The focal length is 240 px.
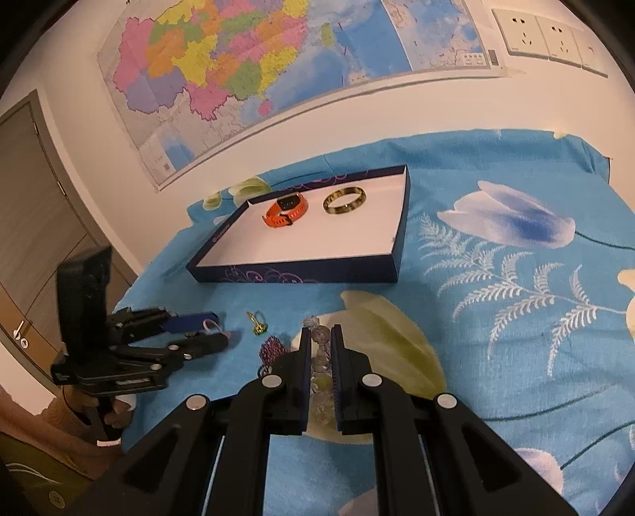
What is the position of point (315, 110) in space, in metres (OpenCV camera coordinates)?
(-0.007, -0.294, 0.365)

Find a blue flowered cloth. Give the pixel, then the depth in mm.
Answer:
(495,302), 142 mm

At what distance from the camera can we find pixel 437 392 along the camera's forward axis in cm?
12.0

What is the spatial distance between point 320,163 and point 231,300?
29.8cm

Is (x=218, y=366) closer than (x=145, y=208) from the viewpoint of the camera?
Yes

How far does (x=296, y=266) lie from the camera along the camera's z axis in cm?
22.7

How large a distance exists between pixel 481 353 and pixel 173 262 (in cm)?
53.1

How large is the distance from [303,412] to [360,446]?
0.078 m

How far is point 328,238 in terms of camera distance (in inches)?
11.23

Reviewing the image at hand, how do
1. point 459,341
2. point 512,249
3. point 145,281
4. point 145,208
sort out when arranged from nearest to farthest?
point 459,341
point 512,249
point 145,281
point 145,208

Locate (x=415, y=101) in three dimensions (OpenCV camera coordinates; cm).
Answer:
(15.5, -28.0, 29.7)

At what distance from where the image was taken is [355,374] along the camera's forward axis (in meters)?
0.086

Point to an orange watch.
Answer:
[287, 208]

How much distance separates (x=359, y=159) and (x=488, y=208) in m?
0.245

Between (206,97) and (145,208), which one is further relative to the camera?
(145,208)

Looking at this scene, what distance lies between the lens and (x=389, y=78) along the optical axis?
0.927 feet

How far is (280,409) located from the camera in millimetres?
70

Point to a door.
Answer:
(31, 198)

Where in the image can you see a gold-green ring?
(258,323)

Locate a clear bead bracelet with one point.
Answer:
(321,357)

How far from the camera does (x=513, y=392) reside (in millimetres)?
95

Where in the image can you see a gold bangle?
[343, 200]

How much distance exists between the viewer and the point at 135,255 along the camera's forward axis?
111.1 centimetres
